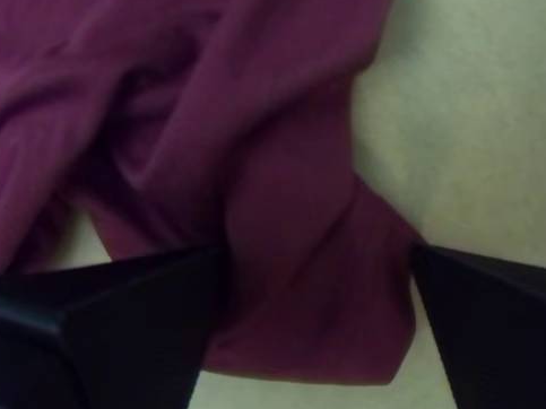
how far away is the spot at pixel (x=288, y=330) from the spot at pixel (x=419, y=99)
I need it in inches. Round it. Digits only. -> 3
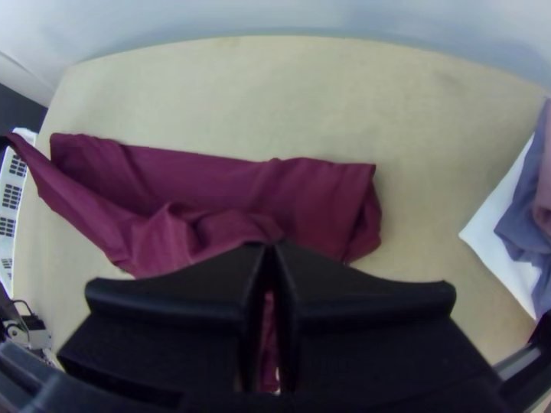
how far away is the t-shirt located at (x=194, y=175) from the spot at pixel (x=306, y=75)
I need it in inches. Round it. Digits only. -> 7
